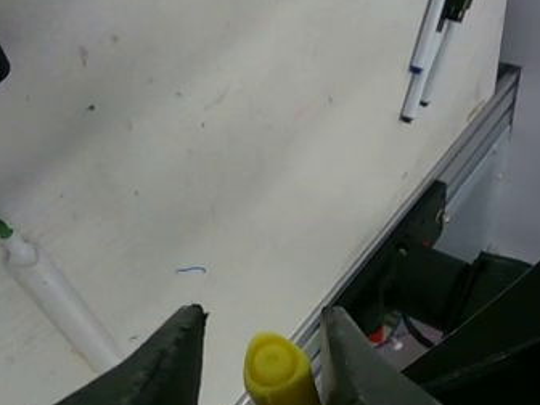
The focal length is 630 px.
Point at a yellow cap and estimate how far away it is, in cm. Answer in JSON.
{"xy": [278, 370], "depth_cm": 11.4}
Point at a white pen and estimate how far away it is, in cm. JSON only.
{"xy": [28, 261], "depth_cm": 22.5}
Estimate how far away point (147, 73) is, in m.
0.253
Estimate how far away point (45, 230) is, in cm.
23.7
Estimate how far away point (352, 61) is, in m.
0.391
